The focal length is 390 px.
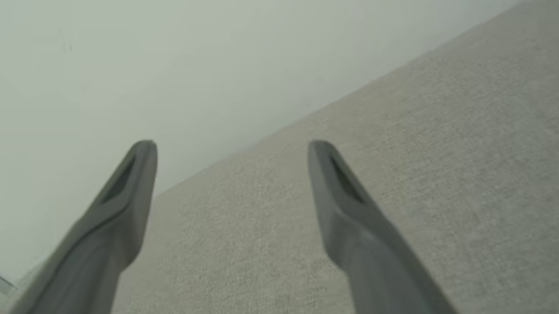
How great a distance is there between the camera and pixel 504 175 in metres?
0.250

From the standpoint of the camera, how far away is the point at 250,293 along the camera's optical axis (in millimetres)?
290

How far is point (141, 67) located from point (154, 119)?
0.098 meters

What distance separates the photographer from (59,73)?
0.607 m

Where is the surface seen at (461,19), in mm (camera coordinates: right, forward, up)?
(249, 544, 190)

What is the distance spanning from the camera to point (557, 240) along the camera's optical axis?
209 mm

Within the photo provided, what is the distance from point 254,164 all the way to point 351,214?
36.3 cm

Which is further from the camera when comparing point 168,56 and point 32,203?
point 32,203

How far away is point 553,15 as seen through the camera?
341mm

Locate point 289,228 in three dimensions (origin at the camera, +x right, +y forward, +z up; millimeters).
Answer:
(7, 318, -57)

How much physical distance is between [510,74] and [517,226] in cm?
14.3

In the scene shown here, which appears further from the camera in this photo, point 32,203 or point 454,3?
point 32,203

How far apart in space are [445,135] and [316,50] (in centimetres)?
31.5

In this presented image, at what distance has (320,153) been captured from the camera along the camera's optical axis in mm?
100

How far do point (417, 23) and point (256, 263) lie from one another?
419 mm

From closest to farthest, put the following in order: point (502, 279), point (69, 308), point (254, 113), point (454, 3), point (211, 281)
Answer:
point (69, 308) < point (502, 279) < point (211, 281) < point (454, 3) < point (254, 113)

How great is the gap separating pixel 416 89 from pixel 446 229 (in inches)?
6.52

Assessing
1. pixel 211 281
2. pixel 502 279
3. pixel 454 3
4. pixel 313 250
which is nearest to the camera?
pixel 502 279

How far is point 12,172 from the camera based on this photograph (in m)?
0.744

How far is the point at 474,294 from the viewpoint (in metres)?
0.211

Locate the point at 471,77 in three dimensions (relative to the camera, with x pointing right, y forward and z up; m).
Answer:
(0.160, 0.336, 0.067)

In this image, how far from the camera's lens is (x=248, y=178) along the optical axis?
1.369 ft

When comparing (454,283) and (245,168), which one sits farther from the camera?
(245,168)
